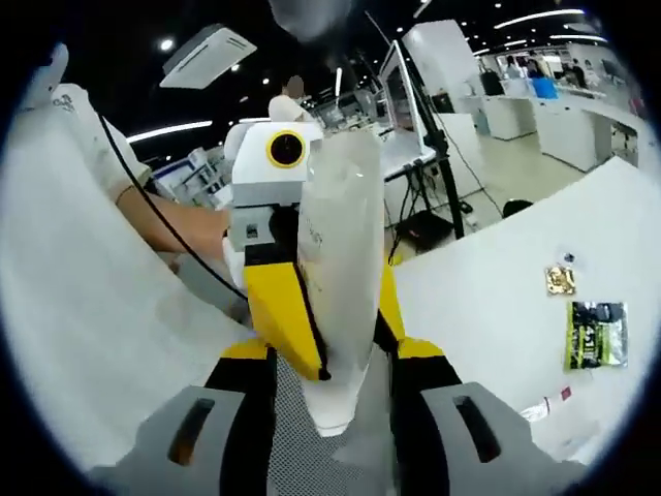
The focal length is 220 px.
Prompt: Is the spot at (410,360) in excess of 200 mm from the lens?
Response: Nope

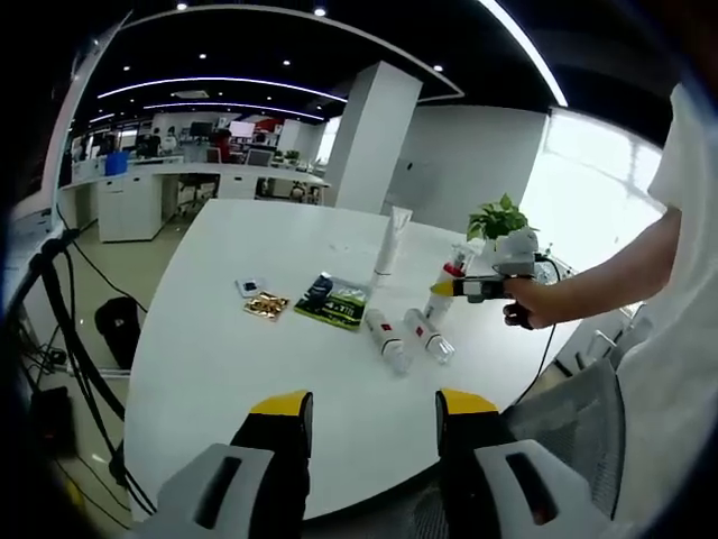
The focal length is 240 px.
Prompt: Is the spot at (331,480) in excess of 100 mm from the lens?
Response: Yep

